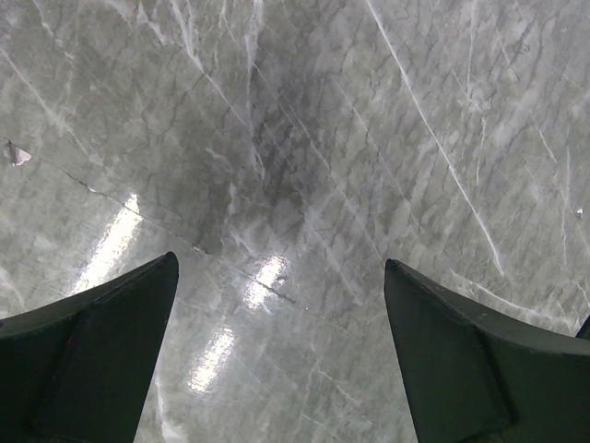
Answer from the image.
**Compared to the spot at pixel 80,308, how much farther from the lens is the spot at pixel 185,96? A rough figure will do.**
Around 112 mm deeper.

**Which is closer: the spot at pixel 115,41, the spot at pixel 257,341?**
the spot at pixel 115,41

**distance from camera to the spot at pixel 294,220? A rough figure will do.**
Roughly 227 mm.

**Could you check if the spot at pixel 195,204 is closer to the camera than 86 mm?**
no

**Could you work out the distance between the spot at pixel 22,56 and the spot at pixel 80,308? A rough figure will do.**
They're about 161 mm apart.

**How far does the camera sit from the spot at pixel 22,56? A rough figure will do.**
Approximately 178 mm.

